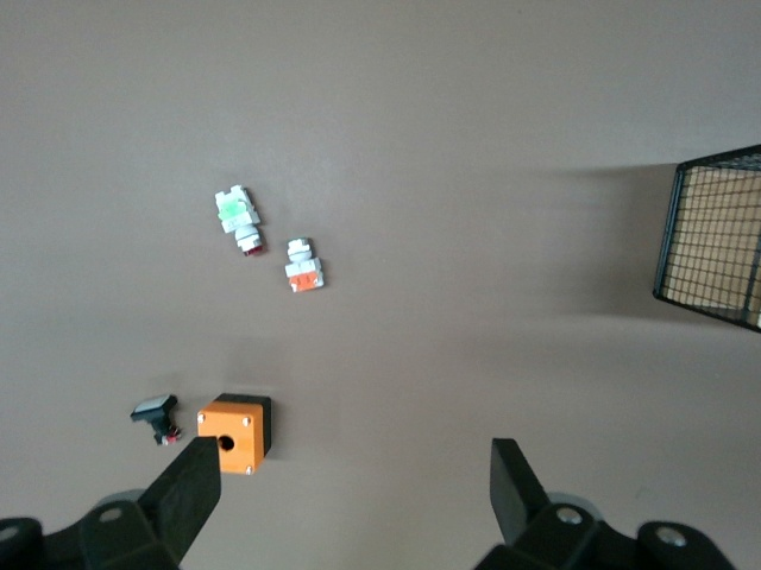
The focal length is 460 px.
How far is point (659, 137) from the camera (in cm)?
51.7
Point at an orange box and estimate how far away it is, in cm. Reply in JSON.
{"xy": [234, 430], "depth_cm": 55.9}
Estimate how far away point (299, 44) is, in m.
0.540
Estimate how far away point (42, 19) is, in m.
0.564
